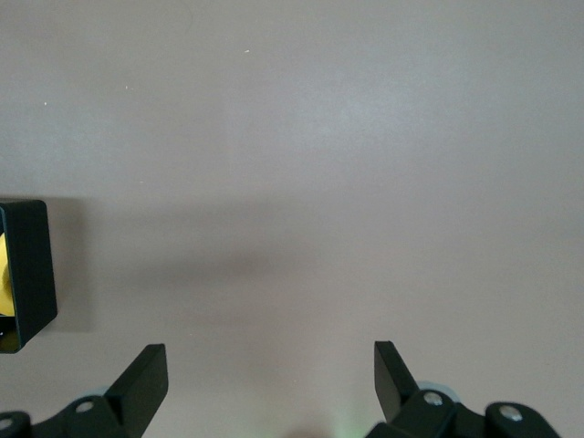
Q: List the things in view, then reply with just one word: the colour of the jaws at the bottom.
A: Black
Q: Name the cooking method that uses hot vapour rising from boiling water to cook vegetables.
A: Steaming
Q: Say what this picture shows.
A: A plain, pale grey surface is seen from a gripper camera, with two black gripper fingers at the bottom and part of a dark container with something yellow inside at the left edge.
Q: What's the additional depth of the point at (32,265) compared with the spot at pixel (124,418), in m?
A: 0.461 m
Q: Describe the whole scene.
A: Most of the view is a smooth, light grey surface with soft shadows and a few tiny pale specks. A dark, open-sided container holding something yellow is cut off by the left edge. Two black jaws with round metal fasteners reach in from the bottom, spread apart with nothing between them.
